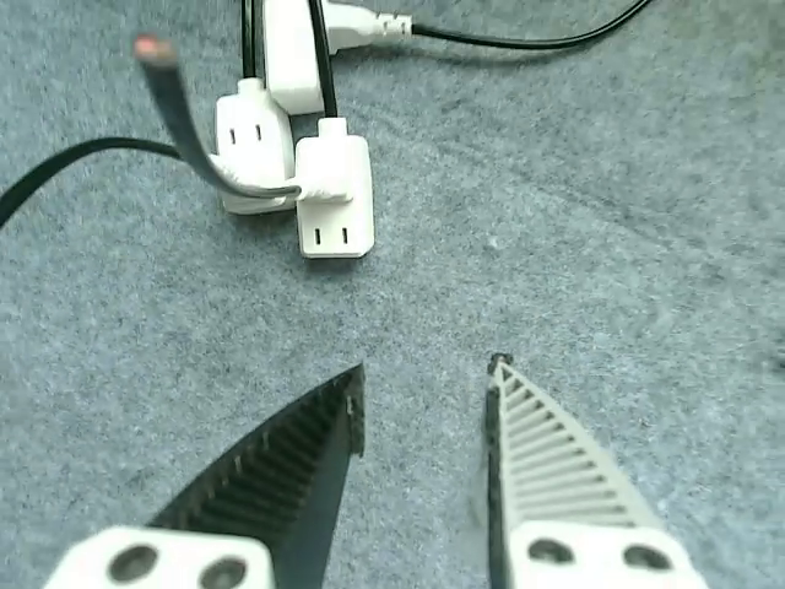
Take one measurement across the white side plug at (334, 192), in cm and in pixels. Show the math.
Physical size ≈ 5.7 cm
Opposite edges: (331, 119), (337, 257)
Apparent size = √((337 − 331)² + (257 − 119)²) = 138 px
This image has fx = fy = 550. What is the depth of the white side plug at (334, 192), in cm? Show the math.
Depth = focal length × physical size / apparent size = 550 × 5.7 / 138 = 22.7 cm
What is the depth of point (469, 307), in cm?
24.4
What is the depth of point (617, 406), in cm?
23.3
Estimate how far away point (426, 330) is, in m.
0.25
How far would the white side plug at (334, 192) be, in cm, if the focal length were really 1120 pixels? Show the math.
Depth = focal length × physical size / apparent size = 1120 × 5.7 / 138 = 46.3 cm
